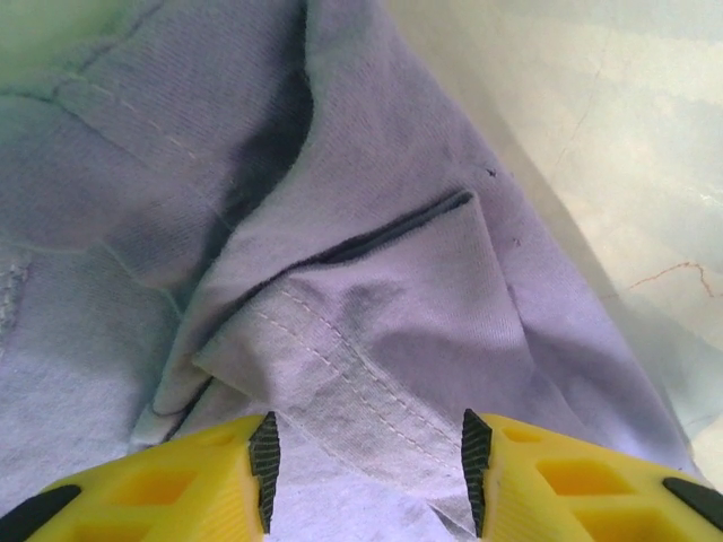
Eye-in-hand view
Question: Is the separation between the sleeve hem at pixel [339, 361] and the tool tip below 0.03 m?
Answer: yes

